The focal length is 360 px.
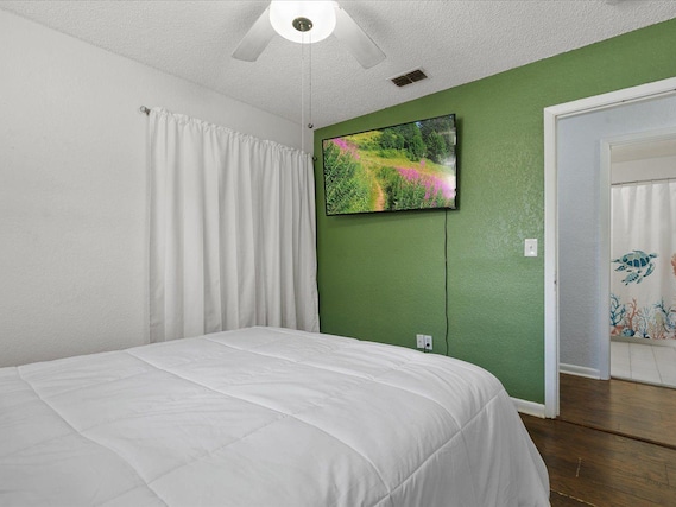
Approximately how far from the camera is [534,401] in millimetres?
2414

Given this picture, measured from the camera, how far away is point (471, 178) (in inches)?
105

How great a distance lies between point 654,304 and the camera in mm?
4136

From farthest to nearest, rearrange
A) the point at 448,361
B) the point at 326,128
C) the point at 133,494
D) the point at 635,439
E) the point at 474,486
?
the point at 326,128 → the point at 635,439 → the point at 448,361 → the point at 474,486 → the point at 133,494

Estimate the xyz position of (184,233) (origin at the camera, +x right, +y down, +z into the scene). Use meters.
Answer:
(-1.10, -0.14, 2.58)

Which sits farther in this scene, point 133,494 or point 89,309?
point 89,309

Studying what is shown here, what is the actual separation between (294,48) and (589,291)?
321 cm

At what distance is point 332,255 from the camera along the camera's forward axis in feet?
11.7

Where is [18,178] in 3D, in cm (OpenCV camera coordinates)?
(-172, -40, 196)

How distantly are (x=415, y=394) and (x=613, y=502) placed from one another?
4.16 feet

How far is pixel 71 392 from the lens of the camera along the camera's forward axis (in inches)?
45.5

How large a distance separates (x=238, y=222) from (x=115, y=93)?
1.16 meters

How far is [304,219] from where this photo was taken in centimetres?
352

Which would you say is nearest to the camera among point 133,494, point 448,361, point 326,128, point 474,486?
point 133,494

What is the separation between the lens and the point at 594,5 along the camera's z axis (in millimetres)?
1826

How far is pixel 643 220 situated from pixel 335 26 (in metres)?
4.63

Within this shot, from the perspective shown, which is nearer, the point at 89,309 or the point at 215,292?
the point at 89,309

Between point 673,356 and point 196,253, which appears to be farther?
point 673,356

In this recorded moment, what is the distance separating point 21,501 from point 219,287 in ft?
6.99

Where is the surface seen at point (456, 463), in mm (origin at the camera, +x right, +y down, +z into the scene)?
(324, 572, 961)

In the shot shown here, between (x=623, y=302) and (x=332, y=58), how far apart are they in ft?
14.8

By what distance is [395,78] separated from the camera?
2599mm

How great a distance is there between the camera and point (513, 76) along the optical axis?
2.47 meters
